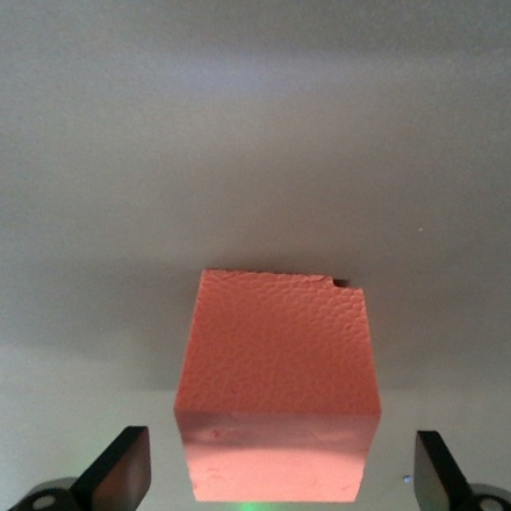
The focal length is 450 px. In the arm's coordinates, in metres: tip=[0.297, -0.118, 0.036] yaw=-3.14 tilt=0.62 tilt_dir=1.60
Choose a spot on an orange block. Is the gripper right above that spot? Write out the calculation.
Orange block: at (278, 405)
Where the gripper would land: (283, 453)
Error right in the image: about 0.001 m
Error up in the image: about 0.043 m
Image right, in the arm's axes = (cos(yaw), sin(yaw)) = (cos(-3.14), sin(-3.14)) = (-1.000, -0.002)
Image up, in the arm's axes = (-sin(yaw), cos(yaw)) = (0.002, -1.000)
Move = error right * image right + error up * image up = 0.001 * (-1.000, -0.002) + 0.043 * (0.002, -1.000) = (-0.001, -0.043) m
Goal = tip + move = (0.297, -0.118) + (-0.001, -0.043) = (0.296, -0.161) m
Distance to move = sqrt((-0.001)^2 + (-0.043)^2) = 0.043 m
Lined up (within 0.02 m)? 0.043 >= 0.02, so no
